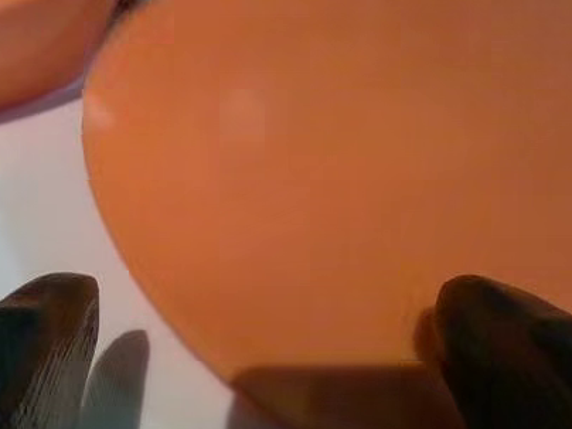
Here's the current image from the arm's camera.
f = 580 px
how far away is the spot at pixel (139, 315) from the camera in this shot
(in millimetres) About 133 mm.
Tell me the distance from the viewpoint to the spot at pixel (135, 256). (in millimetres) About 138 mm.
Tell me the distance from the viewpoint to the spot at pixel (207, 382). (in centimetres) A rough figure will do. About 12 cm.
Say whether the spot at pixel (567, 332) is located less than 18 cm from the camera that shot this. Yes.
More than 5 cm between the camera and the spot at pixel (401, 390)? Yes.
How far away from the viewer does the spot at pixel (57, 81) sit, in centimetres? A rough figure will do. About 27 cm.
